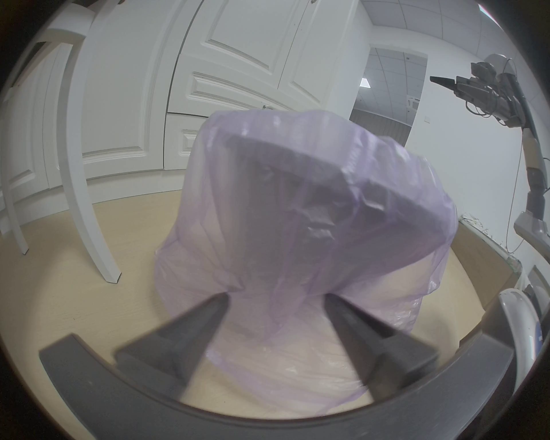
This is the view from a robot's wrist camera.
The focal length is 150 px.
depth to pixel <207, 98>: 0.365 meters
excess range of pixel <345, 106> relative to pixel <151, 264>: 1.420 meters
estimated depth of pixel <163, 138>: 0.353 meters
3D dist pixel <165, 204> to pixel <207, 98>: 0.361 meters
